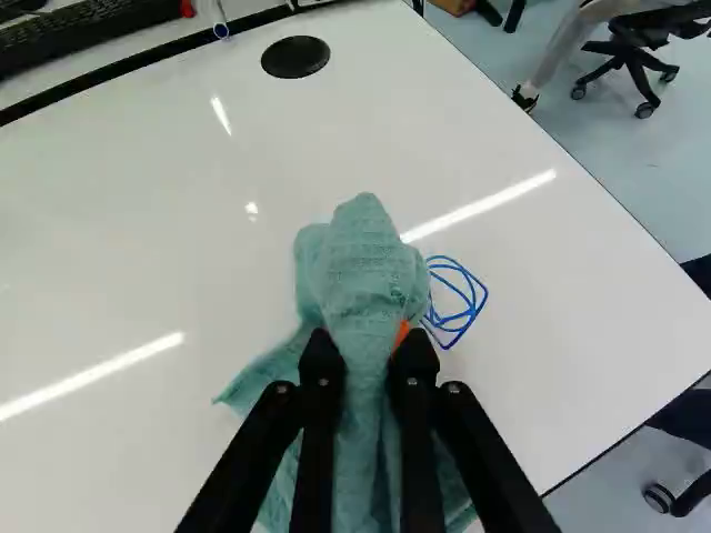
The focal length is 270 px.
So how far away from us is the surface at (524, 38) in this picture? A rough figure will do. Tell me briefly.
About 64 in from the camera.
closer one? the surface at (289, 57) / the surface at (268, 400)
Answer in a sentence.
The surface at (268, 400) is closer to the camera.
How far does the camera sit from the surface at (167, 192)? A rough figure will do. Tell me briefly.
Estimated at 11 in.
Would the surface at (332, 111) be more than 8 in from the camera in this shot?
yes
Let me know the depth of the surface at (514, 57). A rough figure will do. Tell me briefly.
Maybe 61 in.
